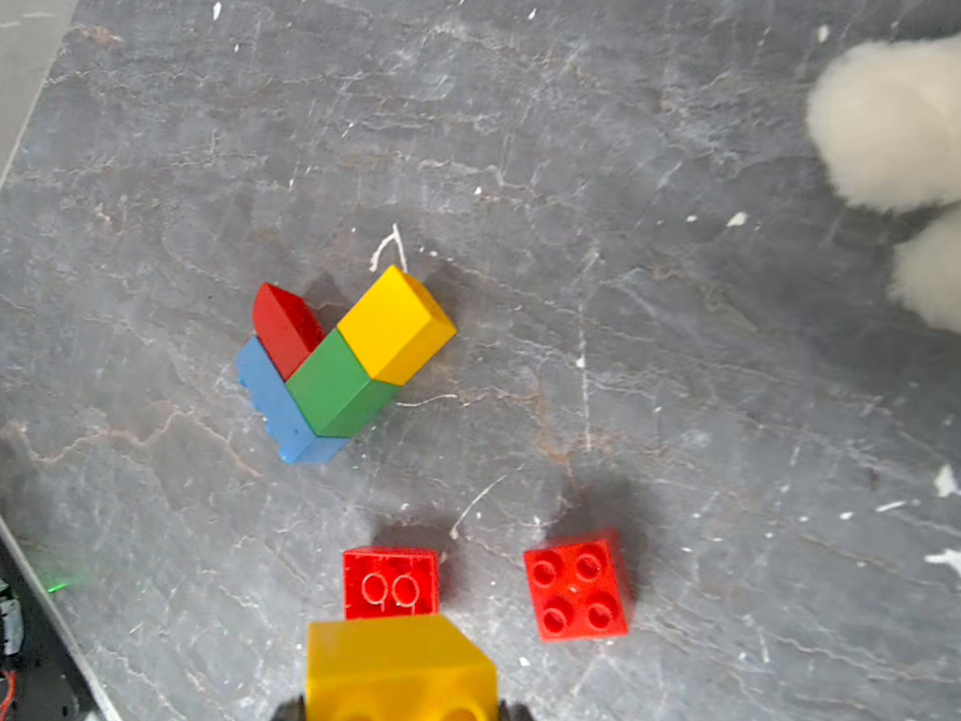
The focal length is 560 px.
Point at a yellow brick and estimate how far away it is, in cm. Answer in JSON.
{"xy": [395, 326], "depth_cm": 24.7}
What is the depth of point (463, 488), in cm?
26.3
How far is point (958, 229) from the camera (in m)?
0.17
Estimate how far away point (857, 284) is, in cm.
20.1
